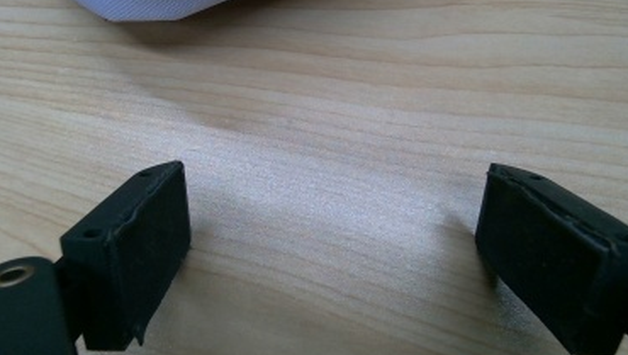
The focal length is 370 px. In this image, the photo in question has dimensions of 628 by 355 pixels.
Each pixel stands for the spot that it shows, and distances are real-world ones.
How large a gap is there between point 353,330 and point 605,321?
0.05 m

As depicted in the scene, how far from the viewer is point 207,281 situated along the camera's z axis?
3.75 inches

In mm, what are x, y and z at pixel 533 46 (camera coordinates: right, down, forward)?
(80, -48, 136)

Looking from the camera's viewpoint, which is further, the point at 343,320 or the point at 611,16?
the point at 611,16

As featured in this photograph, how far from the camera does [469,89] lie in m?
0.13

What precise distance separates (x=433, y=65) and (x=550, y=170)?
0.05 m

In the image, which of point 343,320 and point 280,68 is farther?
point 280,68

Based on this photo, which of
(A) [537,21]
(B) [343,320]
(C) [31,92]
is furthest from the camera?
(A) [537,21]

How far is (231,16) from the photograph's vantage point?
13.9cm

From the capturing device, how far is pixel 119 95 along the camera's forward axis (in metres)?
0.12

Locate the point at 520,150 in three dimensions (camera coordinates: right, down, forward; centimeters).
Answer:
(6.4, -0.8, 11.6)

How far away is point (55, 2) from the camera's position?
140mm

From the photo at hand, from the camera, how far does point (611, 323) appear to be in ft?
0.21

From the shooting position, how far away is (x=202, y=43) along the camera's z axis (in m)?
0.13

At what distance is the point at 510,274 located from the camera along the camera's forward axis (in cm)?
8.1

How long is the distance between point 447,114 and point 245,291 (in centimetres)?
8.3

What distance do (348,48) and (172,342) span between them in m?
0.11

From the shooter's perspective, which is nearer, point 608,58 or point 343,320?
point 343,320

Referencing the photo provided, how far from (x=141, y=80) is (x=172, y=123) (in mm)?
22

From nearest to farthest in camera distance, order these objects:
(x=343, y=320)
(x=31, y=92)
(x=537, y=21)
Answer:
(x=343, y=320) < (x=31, y=92) < (x=537, y=21)

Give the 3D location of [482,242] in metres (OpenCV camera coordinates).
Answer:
(0.044, 0.017, 0.097)

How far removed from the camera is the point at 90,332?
0.201 feet

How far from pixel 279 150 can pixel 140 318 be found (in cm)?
6.2
